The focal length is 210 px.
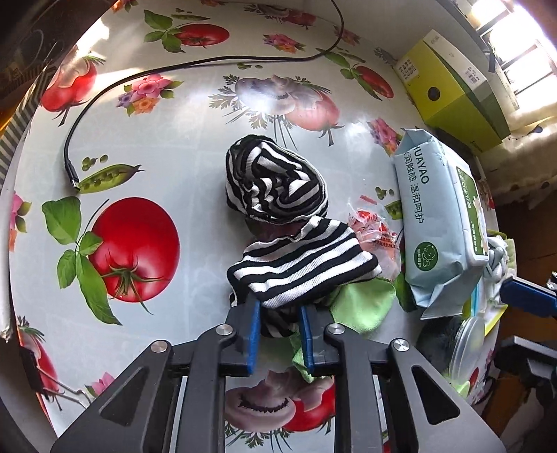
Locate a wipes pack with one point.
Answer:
[438, 226]

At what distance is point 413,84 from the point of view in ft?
0.802

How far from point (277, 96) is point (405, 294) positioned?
0.714ft

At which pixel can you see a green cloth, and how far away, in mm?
(362, 306), 132 mm

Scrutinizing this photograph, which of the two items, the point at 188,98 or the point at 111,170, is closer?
the point at 111,170

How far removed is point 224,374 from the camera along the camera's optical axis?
0.062 meters

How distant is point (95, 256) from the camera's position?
103 mm

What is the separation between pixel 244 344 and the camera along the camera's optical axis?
0.071 metres

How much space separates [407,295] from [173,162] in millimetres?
225

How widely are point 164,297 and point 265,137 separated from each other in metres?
0.118

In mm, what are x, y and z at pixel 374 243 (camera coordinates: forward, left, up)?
(126, -62, -6)

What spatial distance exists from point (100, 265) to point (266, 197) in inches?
4.68

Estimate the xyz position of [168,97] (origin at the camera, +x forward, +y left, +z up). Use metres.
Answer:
(0.135, 0.091, 0.114)

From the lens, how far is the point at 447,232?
0.130 meters

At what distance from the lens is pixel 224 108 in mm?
148

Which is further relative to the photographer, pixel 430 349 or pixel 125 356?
pixel 430 349

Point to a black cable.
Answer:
(139, 76)

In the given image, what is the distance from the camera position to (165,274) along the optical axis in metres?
0.117

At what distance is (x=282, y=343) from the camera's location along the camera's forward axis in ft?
0.426
